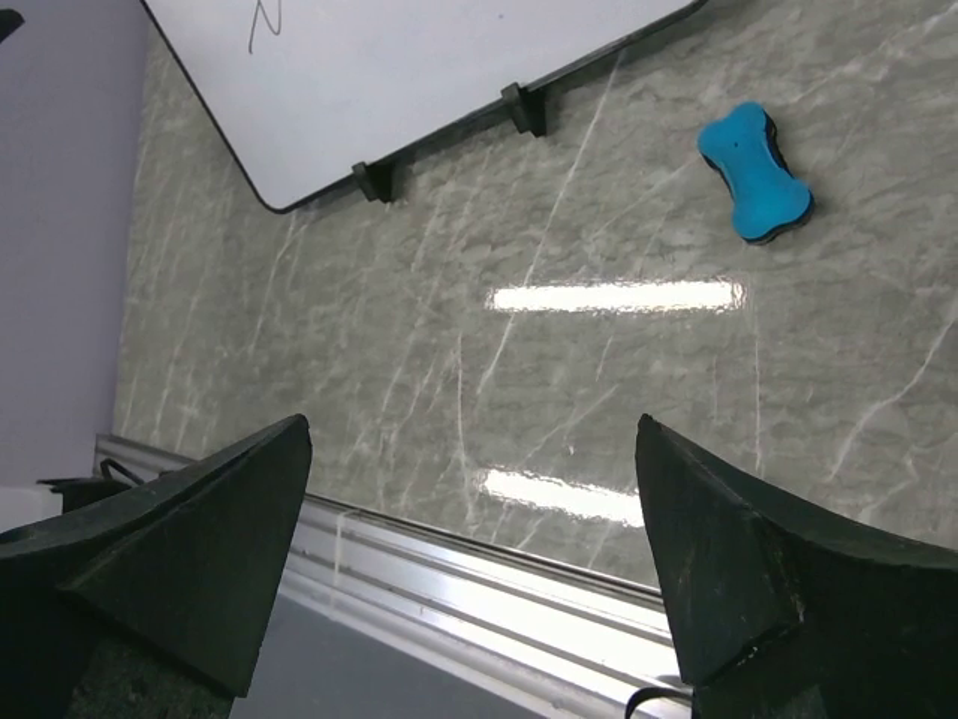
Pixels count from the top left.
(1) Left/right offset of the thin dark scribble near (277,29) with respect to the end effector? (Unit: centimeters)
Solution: 15.8 cm left
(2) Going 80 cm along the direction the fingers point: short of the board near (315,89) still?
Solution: no
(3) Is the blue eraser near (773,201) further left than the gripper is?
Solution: no
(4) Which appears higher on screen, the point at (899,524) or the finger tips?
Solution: the finger tips
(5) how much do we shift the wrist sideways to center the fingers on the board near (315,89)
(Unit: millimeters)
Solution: 133 mm left
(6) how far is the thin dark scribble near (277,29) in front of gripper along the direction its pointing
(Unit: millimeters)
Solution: 386 mm
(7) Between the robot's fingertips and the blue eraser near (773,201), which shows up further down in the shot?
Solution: the robot's fingertips
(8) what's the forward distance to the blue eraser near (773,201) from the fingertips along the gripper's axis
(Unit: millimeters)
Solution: 173 mm
